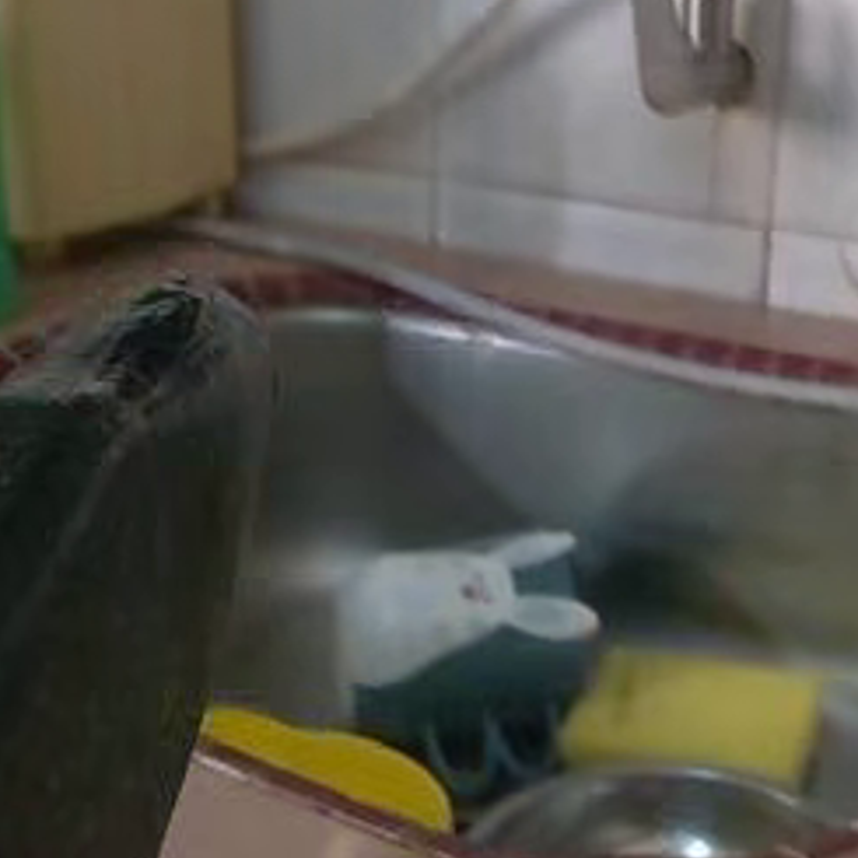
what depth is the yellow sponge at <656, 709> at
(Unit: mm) 580 mm
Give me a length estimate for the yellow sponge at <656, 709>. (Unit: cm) 9.8 cm
